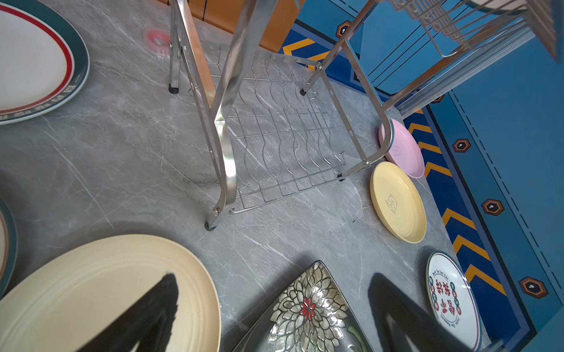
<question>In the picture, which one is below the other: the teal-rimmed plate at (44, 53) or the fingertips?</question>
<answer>The fingertips.</answer>
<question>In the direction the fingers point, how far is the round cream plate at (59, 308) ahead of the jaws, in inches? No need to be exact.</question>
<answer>2 inches.</answer>
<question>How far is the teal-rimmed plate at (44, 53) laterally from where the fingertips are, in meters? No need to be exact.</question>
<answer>Left: 0.30 meters.</answer>
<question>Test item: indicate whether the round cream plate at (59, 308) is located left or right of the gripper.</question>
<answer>Left.</answer>
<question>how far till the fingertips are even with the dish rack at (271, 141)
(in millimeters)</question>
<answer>327 millimeters.</answer>
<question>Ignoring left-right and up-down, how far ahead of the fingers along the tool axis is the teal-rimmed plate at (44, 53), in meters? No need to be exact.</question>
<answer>0.24 meters.</answer>
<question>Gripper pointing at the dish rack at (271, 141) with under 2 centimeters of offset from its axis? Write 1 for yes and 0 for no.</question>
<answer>0</answer>
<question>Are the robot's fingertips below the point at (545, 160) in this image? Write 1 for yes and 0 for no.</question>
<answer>1.</answer>
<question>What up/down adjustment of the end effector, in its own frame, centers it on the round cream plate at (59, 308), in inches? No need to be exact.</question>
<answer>Down: 4 inches.</answer>
